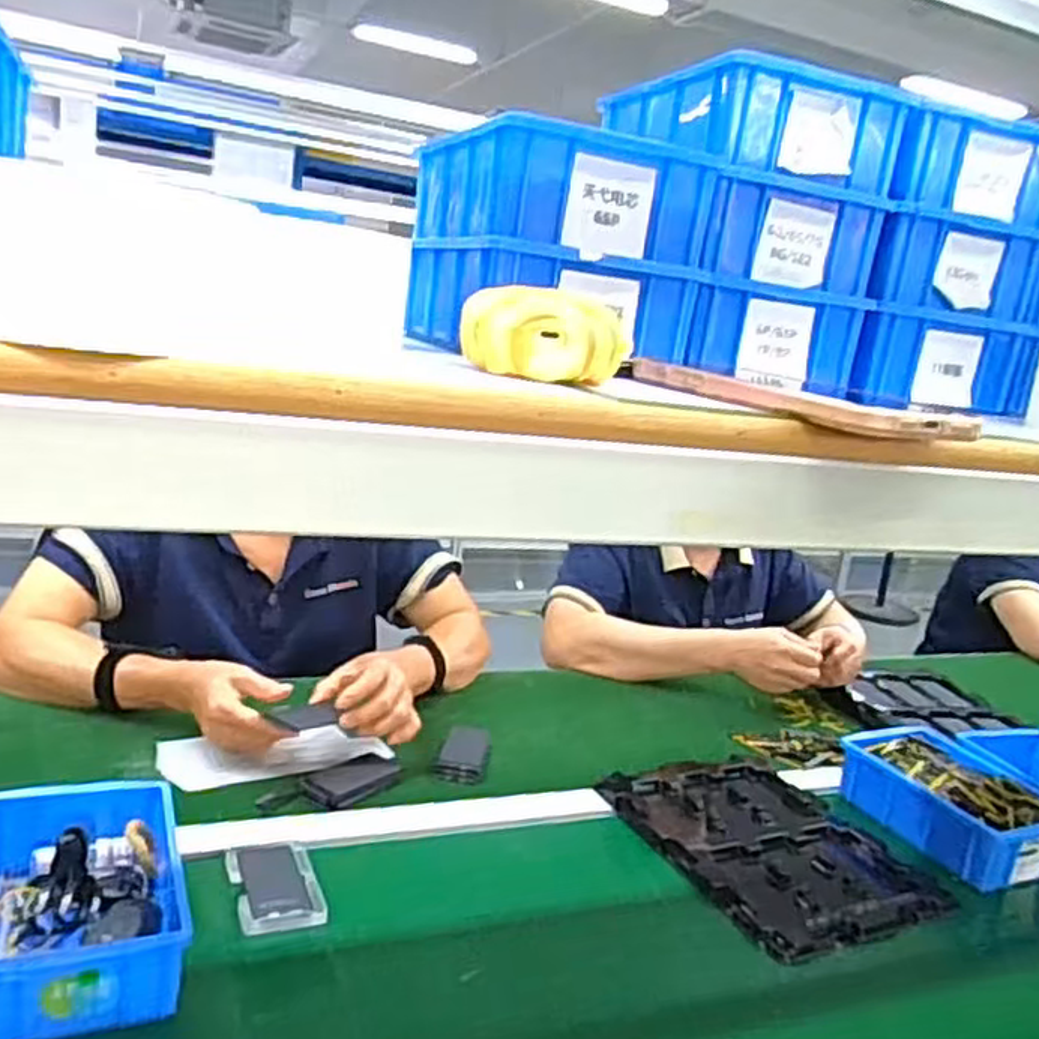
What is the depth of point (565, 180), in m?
0.551
